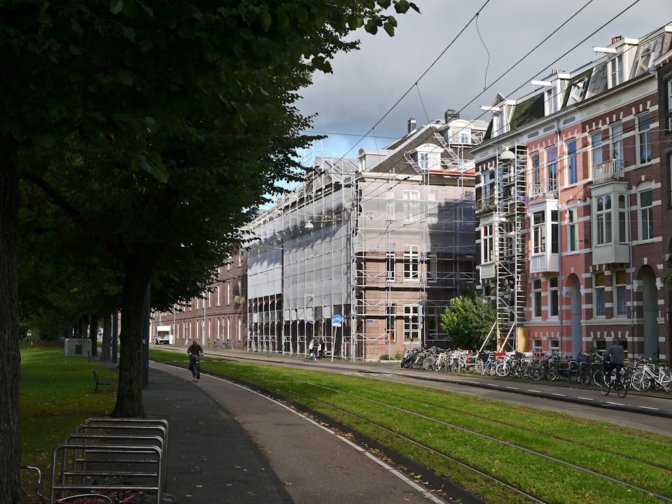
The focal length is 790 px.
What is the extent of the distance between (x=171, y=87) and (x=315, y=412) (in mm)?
13745

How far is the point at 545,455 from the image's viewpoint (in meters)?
11.5

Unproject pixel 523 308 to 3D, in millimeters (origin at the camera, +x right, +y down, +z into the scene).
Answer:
(10188, 3055, 43219)

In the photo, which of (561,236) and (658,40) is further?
(561,236)

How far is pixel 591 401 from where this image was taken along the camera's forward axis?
22141 mm

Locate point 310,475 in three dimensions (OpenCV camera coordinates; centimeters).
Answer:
(-34, 299, 1061)

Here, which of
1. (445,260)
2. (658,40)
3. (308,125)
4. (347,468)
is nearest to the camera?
(347,468)

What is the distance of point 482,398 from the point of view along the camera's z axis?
22125mm

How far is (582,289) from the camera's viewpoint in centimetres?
3797

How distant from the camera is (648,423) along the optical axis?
1705 cm

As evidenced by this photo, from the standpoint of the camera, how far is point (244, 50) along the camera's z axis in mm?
5875

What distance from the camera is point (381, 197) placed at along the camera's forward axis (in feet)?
185

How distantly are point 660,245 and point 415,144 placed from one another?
99.7 feet

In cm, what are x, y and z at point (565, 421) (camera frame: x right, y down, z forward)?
(472, 347, 1631)

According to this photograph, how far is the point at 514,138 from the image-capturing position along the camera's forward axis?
146ft

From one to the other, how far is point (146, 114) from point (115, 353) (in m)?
39.7

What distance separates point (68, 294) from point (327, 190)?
36000mm

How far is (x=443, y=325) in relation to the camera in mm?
47312

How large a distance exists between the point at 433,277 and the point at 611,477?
156 feet

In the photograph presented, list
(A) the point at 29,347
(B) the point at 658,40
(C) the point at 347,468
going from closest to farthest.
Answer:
(C) the point at 347,468 < (B) the point at 658,40 < (A) the point at 29,347

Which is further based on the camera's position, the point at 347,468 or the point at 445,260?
the point at 445,260

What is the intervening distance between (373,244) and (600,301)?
71.5 ft

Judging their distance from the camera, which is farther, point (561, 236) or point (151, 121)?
point (561, 236)
